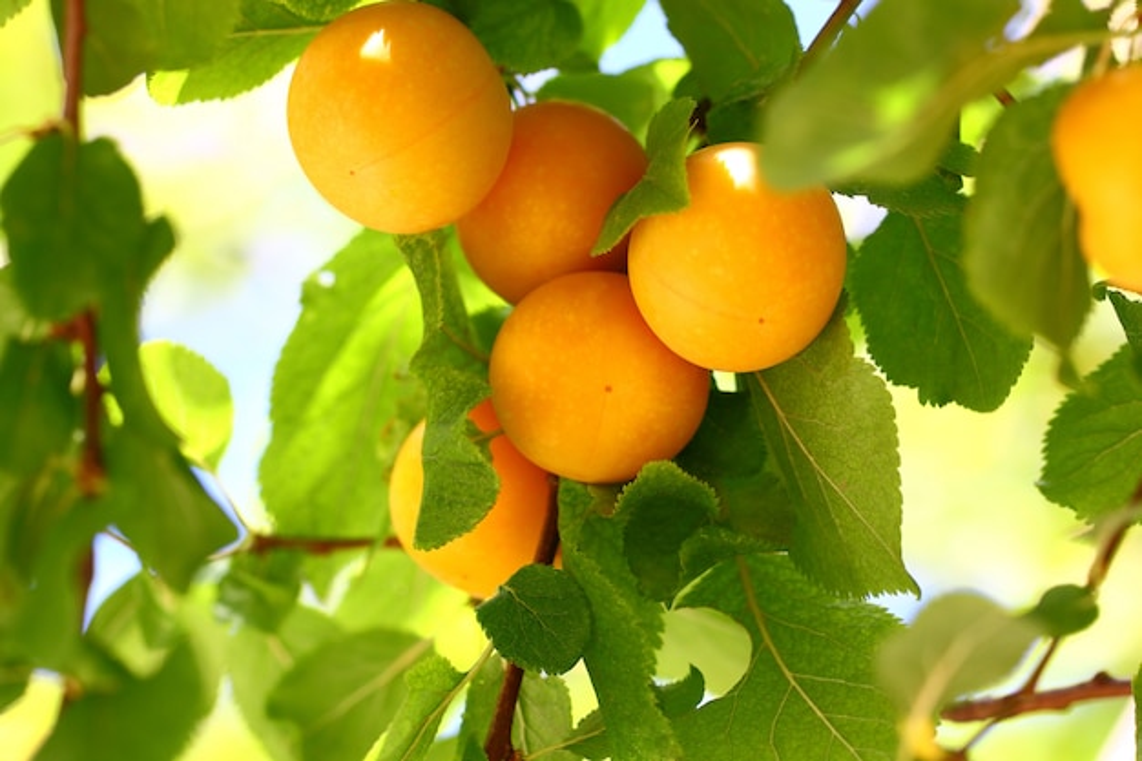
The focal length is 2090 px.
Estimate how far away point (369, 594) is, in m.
0.399
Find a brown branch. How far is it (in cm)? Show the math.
Position in the image: (1038, 699)
Endpoints: (940, 716), (1131, 685)
Size in the image = √((1131 - 940)² + (716 - 685)²) = 193 px
Real size ≈ 2.8 cm
Depth = focal length × real size / size in the image = 2090 × 2.8 / 193 = 30.3 cm
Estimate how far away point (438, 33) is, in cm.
30.2
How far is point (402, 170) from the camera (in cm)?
29.8
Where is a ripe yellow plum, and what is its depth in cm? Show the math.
Position in the image: (739, 265)
Endpoints: (690, 360), (776, 190)
Size in the image = √((776 - 690)² + (360 - 190)²) = 191 px
Real size ≈ 2.6 cm
Depth = focal length × real size / size in the image = 2090 × 2.6 / 191 = 28.5 cm
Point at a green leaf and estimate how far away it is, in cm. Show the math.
Position in the image: (449, 398)
Endpoints: (435, 234), (460, 533)
Size in the image = √((460 - 435)² + (533 - 234)²) = 300 px
Real size ≈ 4.3 cm
Depth = focal length × real size / size in the image = 2090 × 4.3 / 300 = 30.0 cm
